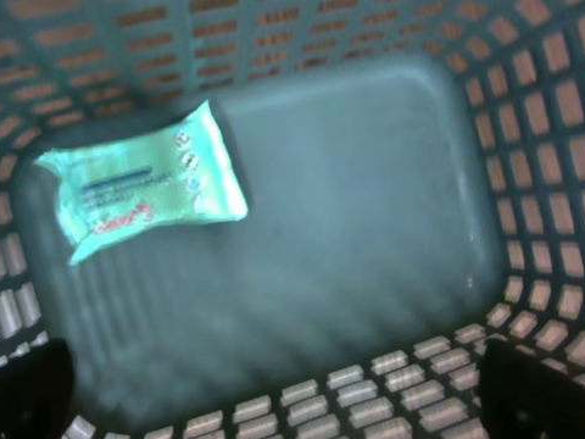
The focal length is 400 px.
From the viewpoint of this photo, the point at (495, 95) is 12 in away.
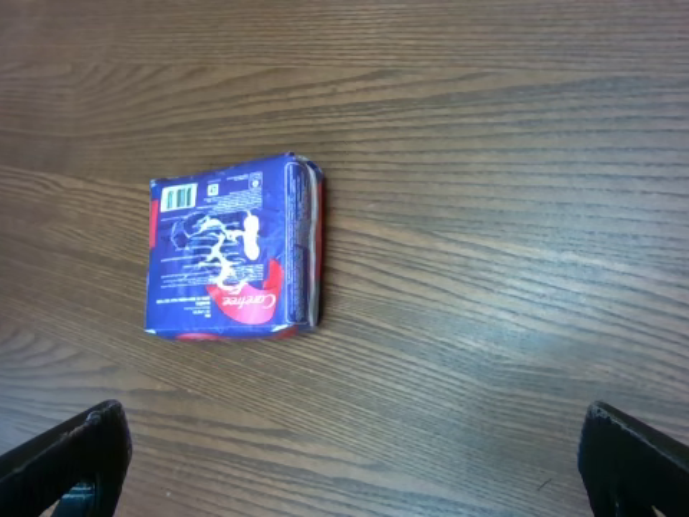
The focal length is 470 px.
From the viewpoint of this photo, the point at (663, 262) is 11 in away.
